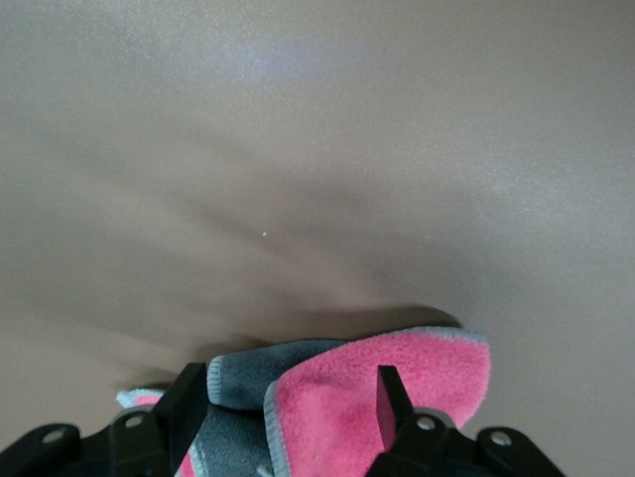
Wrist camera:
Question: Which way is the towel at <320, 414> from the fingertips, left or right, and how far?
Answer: 0.011m to the right

